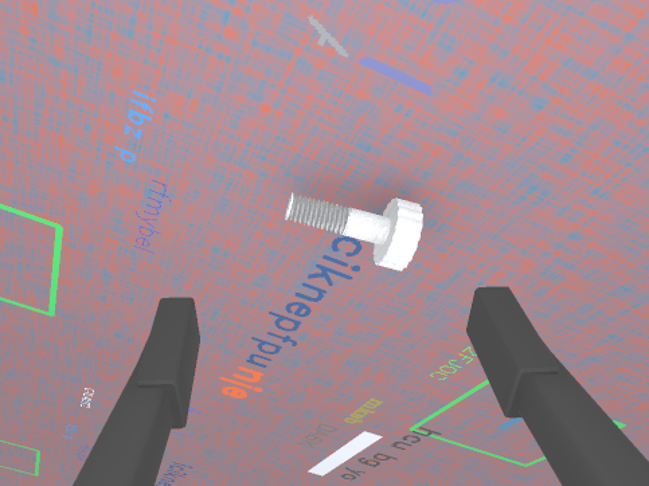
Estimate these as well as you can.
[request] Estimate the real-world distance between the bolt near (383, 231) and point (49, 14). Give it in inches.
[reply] About 3.8in.
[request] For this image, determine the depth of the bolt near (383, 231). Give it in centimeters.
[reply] About 14.3cm.
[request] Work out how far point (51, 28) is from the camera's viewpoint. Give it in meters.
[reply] The depth is 0.121m.
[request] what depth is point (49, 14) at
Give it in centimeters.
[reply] Its depth is about 11.8cm.
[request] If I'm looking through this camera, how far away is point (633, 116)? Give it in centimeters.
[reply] That's 12.8cm.
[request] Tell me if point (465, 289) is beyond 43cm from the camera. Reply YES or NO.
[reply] NO
